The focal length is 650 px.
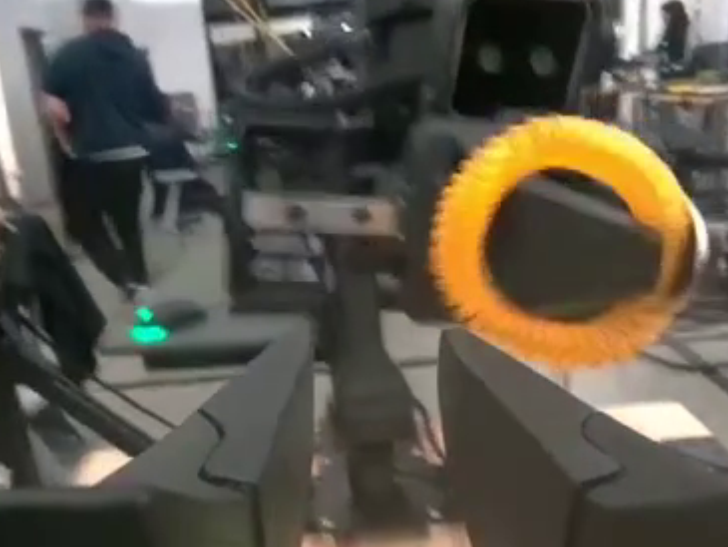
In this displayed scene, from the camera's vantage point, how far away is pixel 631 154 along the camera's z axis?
0.124 metres

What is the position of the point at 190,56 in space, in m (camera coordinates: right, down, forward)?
(-1.481, -1.843, 5.337)

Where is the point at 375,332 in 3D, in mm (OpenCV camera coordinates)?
(10, 58, 647)

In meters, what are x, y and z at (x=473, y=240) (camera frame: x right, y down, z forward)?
(0.022, -0.007, 0.136)

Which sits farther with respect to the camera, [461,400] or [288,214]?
[288,214]

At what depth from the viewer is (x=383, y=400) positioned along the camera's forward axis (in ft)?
2.096

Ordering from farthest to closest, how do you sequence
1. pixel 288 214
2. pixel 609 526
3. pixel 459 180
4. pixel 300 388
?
pixel 288 214 > pixel 459 180 > pixel 300 388 > pixel 609 526

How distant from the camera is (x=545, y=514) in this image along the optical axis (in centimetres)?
7.1

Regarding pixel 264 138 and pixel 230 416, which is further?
pixel 264 138

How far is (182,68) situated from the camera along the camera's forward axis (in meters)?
5.349

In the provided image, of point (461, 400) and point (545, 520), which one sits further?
point (461, 400)

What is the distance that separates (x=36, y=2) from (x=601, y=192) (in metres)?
6.028

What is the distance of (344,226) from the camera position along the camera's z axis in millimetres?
198

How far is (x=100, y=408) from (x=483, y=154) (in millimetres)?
592

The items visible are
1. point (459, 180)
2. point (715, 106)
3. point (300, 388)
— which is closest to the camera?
point (300, 388)

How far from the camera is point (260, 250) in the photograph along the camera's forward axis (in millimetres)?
194

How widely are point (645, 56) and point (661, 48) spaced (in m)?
0.129

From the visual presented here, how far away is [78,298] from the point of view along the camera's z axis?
5.448ft

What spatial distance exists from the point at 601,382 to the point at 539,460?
2.819 metres

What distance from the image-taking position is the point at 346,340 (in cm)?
64.3

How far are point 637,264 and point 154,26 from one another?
581.9 cm

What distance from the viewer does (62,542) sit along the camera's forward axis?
3.4 centimetres

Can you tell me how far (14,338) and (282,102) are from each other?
1.716 ft
